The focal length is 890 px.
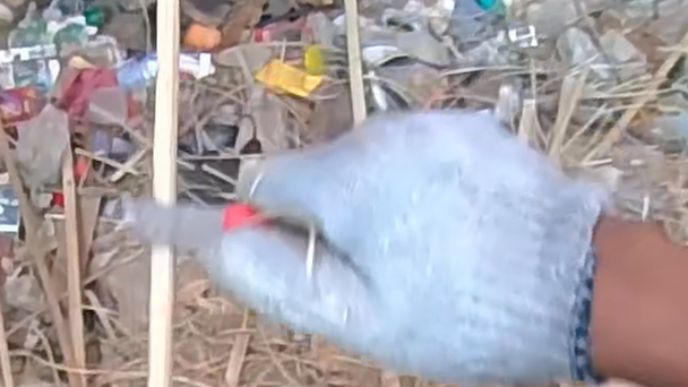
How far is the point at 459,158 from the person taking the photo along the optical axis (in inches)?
12.49

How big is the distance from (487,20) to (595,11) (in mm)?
167

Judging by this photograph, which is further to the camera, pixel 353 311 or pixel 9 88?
pixel 9 88

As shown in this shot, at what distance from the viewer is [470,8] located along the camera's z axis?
1317mm

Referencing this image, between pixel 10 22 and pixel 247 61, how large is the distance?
0.322 meters

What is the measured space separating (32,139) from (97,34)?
0.640 ft

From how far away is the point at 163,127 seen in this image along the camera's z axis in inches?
13.19

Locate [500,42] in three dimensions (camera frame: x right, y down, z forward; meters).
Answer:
(0.220, -0.214, 1.269)

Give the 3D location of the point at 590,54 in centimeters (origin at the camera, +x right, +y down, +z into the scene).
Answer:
(32.7, -18.6, 120.8)

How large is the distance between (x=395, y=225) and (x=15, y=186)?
0.812m

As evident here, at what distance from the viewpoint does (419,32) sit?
4.075 feet

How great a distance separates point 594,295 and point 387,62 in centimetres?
91.2

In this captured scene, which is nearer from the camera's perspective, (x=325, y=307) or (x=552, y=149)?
(x=325, y=307)

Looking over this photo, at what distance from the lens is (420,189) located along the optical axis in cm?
30.5

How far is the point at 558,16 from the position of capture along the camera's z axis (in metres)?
1.294

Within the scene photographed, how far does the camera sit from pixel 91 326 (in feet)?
3.103

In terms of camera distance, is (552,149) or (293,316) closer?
(293,316)

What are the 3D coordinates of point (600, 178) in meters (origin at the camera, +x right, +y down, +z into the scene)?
(0.308, -0.019, 1.101)

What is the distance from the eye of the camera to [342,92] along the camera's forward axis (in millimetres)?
1147

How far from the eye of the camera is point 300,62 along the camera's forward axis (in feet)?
3.824
